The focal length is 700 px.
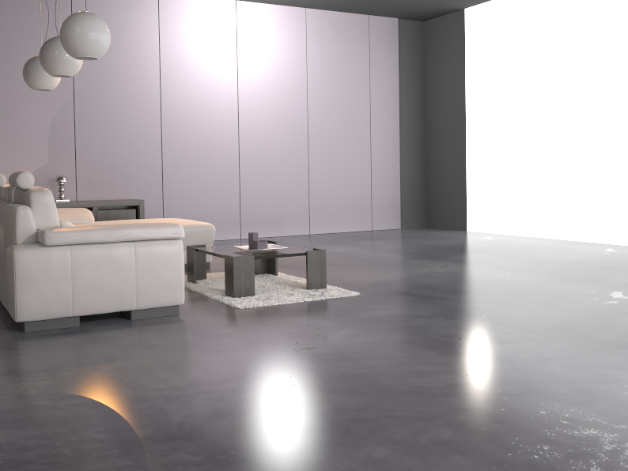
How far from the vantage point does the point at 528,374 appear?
2.85 metres

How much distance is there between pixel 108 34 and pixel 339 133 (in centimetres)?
543

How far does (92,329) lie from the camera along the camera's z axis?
3744 mm

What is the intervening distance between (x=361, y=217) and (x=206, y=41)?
3.18 m

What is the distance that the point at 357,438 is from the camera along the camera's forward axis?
2183 millimetres

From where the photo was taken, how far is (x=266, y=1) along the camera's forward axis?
866cm

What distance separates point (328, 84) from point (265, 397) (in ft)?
23.7

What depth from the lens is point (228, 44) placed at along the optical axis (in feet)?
28.1

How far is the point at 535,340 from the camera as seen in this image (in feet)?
11.2

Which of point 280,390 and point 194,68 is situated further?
point 194,68

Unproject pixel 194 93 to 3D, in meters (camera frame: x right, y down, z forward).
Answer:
(-1.45, -1.73, 8.41)

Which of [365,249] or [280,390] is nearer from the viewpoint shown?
[280,390]

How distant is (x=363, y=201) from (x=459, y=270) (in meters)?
4.05

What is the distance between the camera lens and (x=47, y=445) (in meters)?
2.15

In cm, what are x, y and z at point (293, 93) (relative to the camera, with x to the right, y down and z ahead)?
(-27, -186, 907)

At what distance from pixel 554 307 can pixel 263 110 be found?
18.1 feet

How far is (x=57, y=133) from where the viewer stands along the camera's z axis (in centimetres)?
766

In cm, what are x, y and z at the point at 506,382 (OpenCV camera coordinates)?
(74, 56, 274)

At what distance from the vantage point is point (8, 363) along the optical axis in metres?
3.09

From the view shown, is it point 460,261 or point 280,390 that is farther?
point 460,261

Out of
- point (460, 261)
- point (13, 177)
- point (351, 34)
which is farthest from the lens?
point (351, 34)

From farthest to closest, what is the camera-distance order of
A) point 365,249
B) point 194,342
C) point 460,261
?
point 365,249 > point 460,261 > point 194,342

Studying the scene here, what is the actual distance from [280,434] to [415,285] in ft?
9.72
